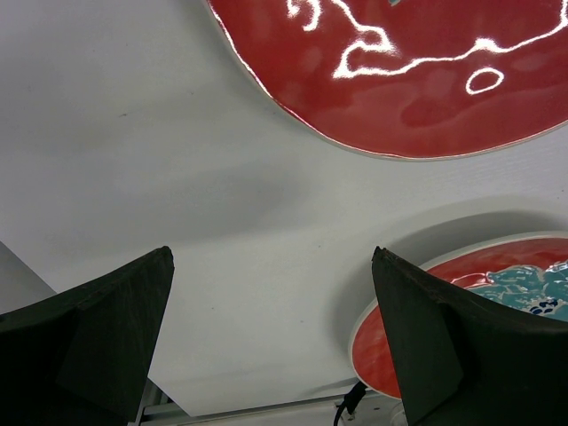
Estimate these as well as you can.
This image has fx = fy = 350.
Pixel (325, 295) — depth?
0.272 metres
Depth reading at pixel (303, 199)?
0.215 metres
What's the depth to pixel (358, 87)?
0.155 metres
quick q: pixel (285, 397) farther from cam than pixel (429, 62)?
Yes
Let me know how far beyond pixel (286, 178) pixel (334, 322) sits along the viewing direction.
0.089 metres
How far off is pixel (303, 199) from pixel (429, 62)?
0.100 metres
Tell me how far it is between pixel (286, 178) and pixel (285, 397).
0.278 metres
For the log: distance between pixel (325, 295) and pixel (334, 322)?
0.038 metres
